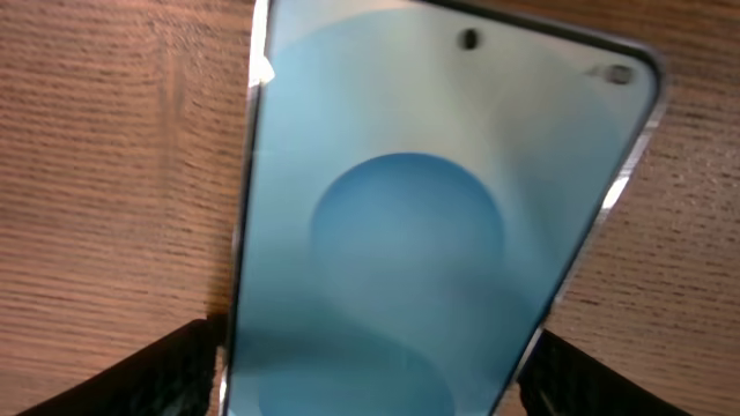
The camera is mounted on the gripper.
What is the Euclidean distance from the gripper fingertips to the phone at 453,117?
About 5.9 centimetres straight-line.
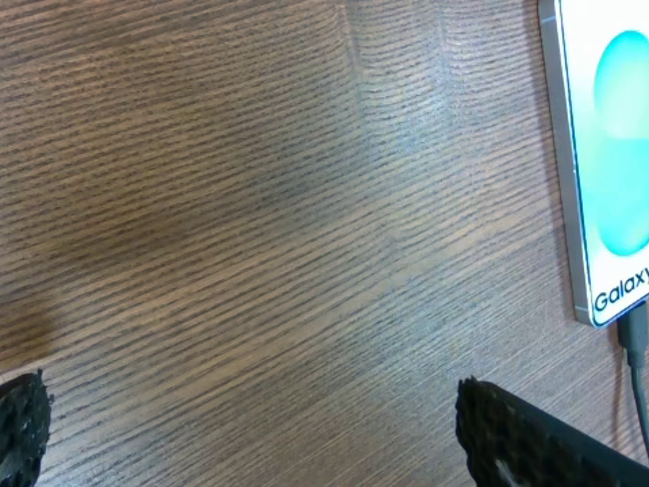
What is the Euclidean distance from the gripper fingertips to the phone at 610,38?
About 19.1 centimetres straight-line.
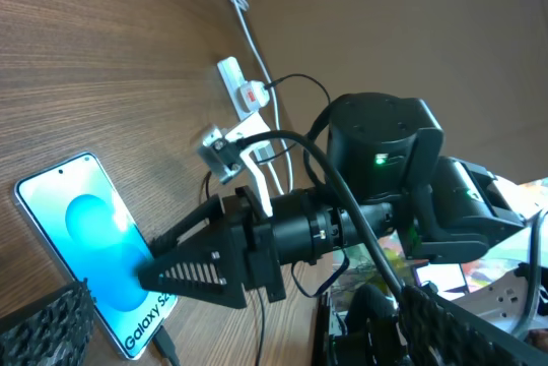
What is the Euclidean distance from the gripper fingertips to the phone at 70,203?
About 18.2 centimetres straight-line.
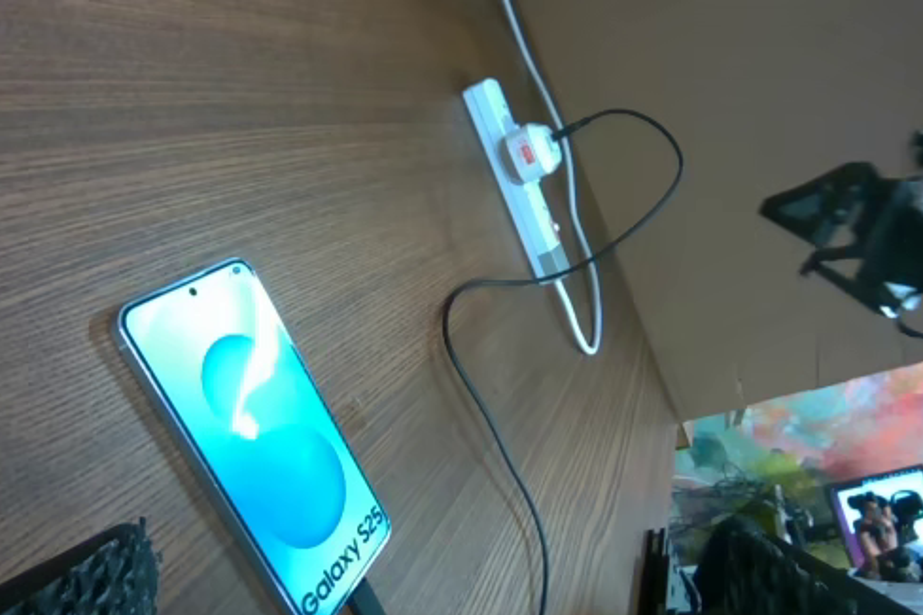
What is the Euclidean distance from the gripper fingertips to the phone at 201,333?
About 17.2 centimetres straight-line.
